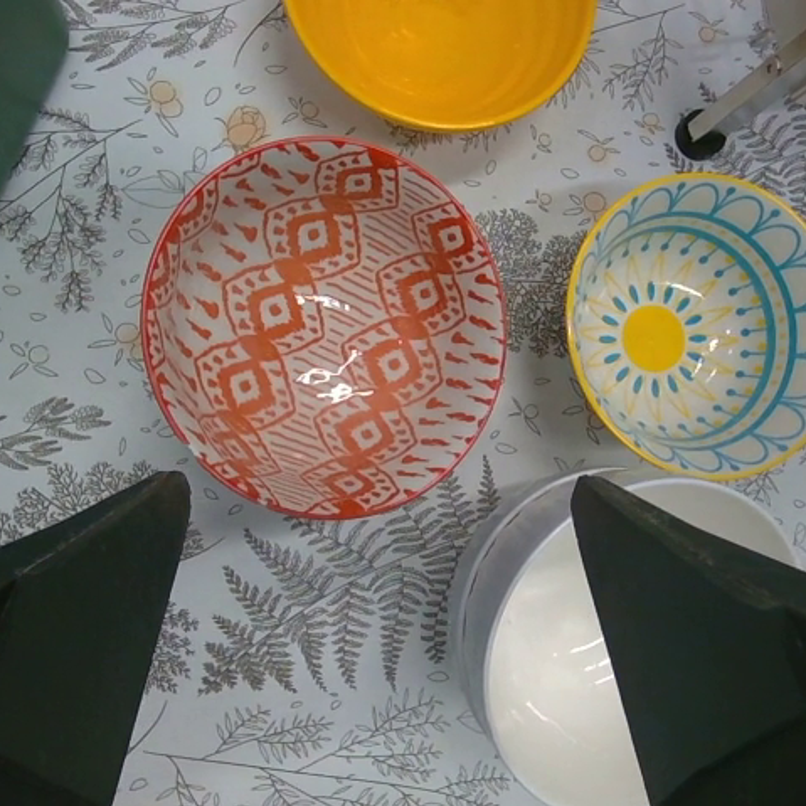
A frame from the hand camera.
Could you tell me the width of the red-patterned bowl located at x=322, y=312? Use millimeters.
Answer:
116 mm
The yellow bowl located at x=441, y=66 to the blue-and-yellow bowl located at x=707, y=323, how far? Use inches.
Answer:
6.6 in
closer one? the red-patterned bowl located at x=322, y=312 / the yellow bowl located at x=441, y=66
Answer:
the red-patterned bowl
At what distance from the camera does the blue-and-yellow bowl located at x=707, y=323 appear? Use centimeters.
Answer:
30.4 cm
